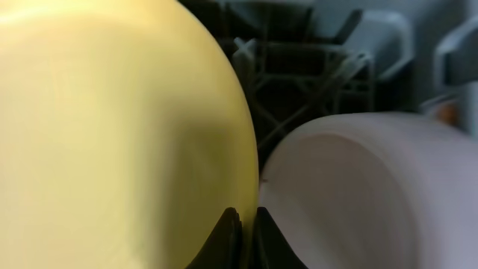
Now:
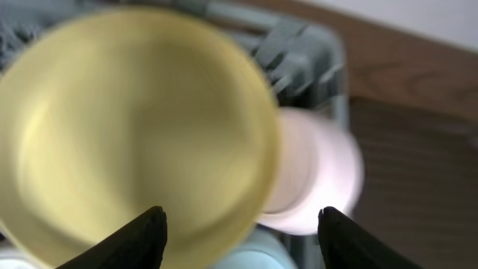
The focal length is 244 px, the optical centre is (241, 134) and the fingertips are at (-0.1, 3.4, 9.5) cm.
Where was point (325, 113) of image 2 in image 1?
[442, 116]
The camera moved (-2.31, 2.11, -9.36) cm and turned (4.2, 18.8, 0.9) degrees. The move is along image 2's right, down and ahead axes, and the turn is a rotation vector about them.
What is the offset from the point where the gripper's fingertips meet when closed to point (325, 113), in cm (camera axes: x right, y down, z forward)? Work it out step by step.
Same point in image 1: (442, 116)
Lens distortion: small
Without the rotation = (442, 116) rotated by (-4.2, -18.8, -0.9) degrees = (333, 134)
Disparity in y = 134 − 113 = 21 px
Pixels from centre = 134 − 134 = 0 px
Depth = (focal length × move down − pixels from centre × move ahead) / disparity = (244 × 2.11 − 0 × (-9.36)) / 21 = (514.84 − 0) / 21 = 514.84 / 21 = 24.5 cm
Right of the camera = (x − centre x) × depth / focal length = (325 − 241) × 24.5 / 244 = 8.4 cm
Down from the camera = (y − centre y) × depth / focal length = (113 − 134) × 24.5 / 244 = -2.1 cm
Offset = (right, down, depth) − fingertips = (8.4, -2.1, 24.5) − (-0.1, 3.4, 9.5) = (8.5, -5.5, 15.0) cm
Is that point where the fingertips would close? no
